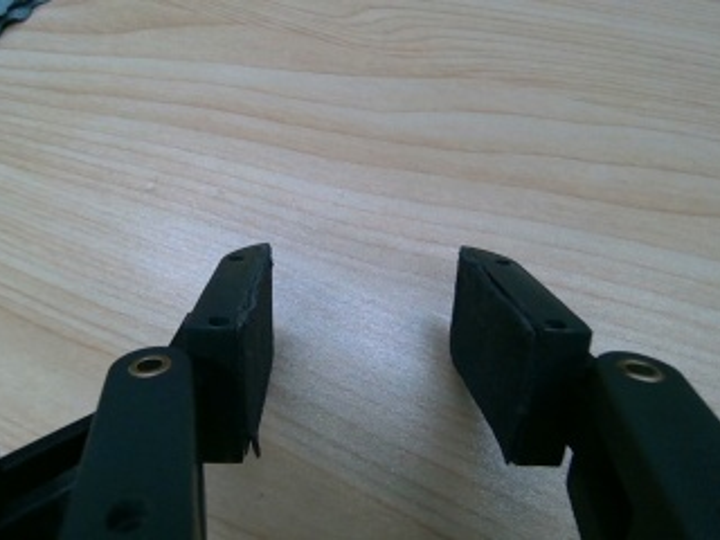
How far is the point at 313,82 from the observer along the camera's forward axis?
0.156 m

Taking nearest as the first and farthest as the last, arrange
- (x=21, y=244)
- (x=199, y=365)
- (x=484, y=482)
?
(x=199, y=365), (x=484, y=482), (x=21, y=244)

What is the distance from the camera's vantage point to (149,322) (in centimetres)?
11.1

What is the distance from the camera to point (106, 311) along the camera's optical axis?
11.2 cm

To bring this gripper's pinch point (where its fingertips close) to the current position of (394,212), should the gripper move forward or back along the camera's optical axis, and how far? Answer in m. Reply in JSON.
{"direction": "forward", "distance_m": 0.018}

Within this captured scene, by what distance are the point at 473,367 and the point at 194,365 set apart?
48mm

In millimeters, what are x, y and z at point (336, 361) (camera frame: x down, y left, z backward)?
(20, 5, -109)

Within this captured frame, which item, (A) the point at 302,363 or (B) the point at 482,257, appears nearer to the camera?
(B) the point at 482,257

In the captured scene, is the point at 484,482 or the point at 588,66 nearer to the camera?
the point at 484,482

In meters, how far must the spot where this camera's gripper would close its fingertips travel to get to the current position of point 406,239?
0.023

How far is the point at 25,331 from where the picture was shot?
0.108m

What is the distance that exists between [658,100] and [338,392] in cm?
13.5

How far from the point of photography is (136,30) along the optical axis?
6.59 inches

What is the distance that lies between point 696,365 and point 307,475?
88mm

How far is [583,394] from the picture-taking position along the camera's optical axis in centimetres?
6.8

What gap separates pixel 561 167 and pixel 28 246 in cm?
14.5

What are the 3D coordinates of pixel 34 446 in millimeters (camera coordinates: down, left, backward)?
(24, 44, -63)

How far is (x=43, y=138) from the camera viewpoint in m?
0.139

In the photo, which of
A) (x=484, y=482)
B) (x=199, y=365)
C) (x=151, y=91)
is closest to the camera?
(x=199, y=365)

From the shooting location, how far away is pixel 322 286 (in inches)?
4.64

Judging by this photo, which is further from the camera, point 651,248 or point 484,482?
point 651,248

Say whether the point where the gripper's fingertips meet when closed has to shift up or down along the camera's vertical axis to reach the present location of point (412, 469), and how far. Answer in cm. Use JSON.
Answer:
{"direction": "down", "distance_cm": 3.3}

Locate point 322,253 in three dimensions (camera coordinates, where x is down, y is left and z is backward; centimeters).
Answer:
(-0.4, 1.0, -12.3)

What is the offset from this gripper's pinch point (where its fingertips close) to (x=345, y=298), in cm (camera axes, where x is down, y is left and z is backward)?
(0.0, 0.4, -0.4)

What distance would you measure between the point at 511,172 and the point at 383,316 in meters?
0.059

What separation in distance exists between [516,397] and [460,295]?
0.080ft

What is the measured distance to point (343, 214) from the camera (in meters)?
0.129
